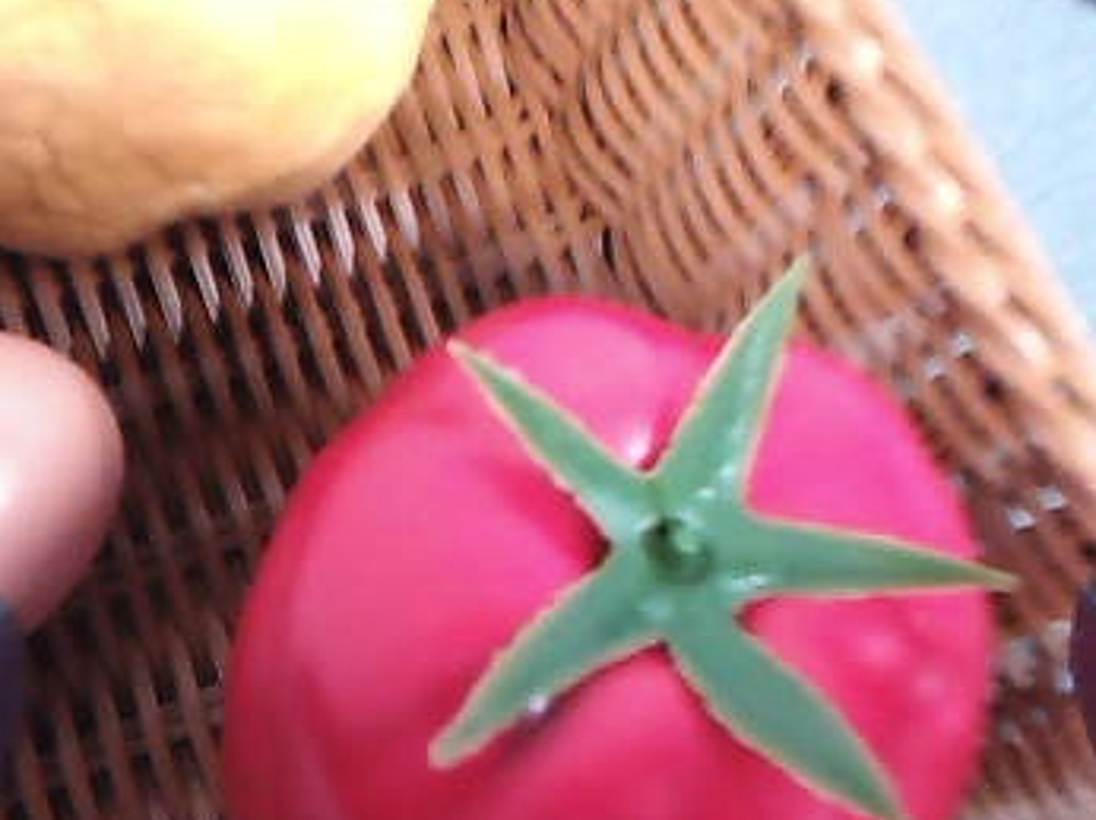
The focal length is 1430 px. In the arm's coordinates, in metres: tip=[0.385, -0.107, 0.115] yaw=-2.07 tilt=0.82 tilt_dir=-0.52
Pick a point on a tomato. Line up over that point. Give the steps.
Tomato: pixel (593, 786)
Spot straight below the gripper: (563, 640)
Offset right in the picture ≈ 0.003 m
Offset up in the picture ≈ -0.011 m
Picture right, in the arm's axes = (cos(yaw), sin(yaw)) = (cos(-2.07), sin(-2.07)) = (-0.479, -0.878)
Picture up, in the arm's axes = (-sin(yaw), cos(yaw)) = (0.878, -0.479)
Move = offset right · picture right + offset up · picture up = 0.003 · (-0.479, -0.878) + (-0.011) · (0.878, -0.479) = (-0.011, 0.003) m
Goal = tip + move = (0.385, -0.107) + (-0.011, 0.003) = (0.374, -0.104) m
Distance to move = √((-0.011)² + 0.003²) = 0.011 m
Lined up before moving (within 0.02 m)? 0.011 < 0.02, so yes
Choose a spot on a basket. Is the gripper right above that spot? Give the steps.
Basket: pixel (847, 61)
Spot straight below the gripper: (563, 640)
Offset right in the picture ≈ 0.035 m
Offset up in the picture ≈ 0.075 m
Picture right, in the arm's axes = (cos(yaw), sin(yaw)) = (cos(-2.07), sin(-2.07)) = (-0.479, -0.878)
Picture up, in the arm's axes = (-sin(yaw), cos(yaw)) = (0.878, -0.479)
Move = offset right · picture right + offset up · picture up = 0.035 · (-0.479, -0.878) + 0.075 · (0.878, -0.479) = (0.049, -0.067) m
Goal = tip + move = (0.385, -0.107) + (0.049, -0.067) = (0.434, -0.174) m
Distance to move = √(0.049² + (-0.067)²) = 0.083 m
Lined up (within 0.02 m)? 0.083 ≥ 0.02, so no
